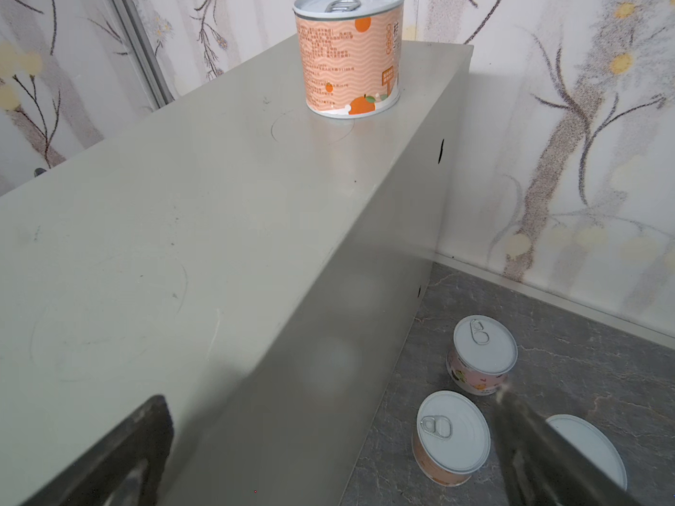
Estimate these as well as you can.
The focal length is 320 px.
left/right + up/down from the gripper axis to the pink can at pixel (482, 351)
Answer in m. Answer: Shift 0.19 meters to the right and 0.22 meters down.
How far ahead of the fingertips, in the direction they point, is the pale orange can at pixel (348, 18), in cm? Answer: 17 centimeters or so.
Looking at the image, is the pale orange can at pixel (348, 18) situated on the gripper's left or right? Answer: Right, I think.
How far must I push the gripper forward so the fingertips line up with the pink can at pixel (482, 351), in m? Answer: 0.24 meters from the fingertips.
